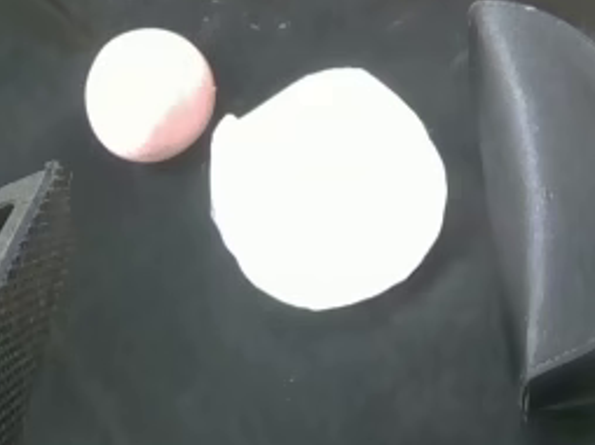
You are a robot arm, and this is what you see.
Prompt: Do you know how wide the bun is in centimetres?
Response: 6.6 cm.

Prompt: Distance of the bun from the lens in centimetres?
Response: 37.7 cm.

